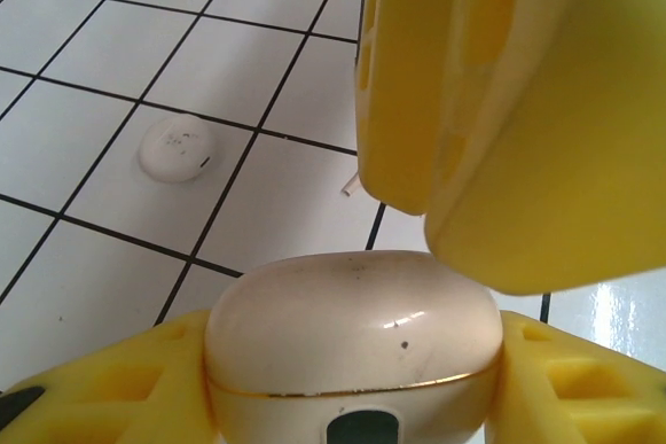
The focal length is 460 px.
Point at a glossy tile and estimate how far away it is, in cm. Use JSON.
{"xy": [47, 142], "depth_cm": 32.8}
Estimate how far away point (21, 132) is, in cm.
33.5
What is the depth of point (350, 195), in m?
0.286
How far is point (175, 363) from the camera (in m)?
0.070
